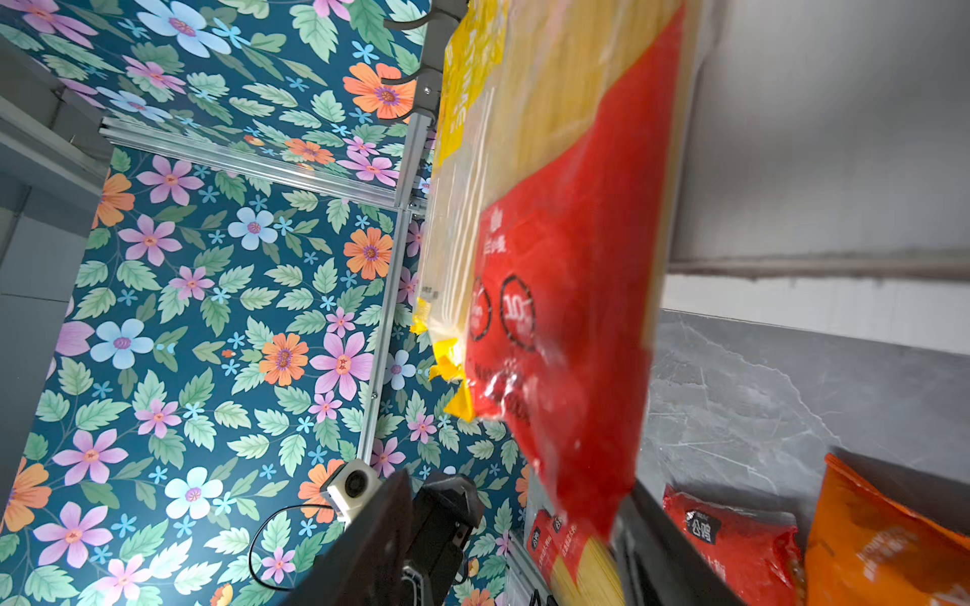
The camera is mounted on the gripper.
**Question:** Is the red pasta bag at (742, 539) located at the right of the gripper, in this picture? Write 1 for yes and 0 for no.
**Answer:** 1

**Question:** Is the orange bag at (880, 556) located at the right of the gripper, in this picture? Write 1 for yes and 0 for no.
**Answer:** 1

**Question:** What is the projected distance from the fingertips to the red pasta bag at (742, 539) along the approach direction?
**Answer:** Looks like 13.4 centimetres.

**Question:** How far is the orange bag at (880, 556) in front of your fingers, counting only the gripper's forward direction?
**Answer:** It's 7.9 centimetres.

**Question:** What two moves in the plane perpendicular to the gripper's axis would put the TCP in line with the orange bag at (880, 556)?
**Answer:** Move 27.2 centimetres right and 17.8 centimetres down.

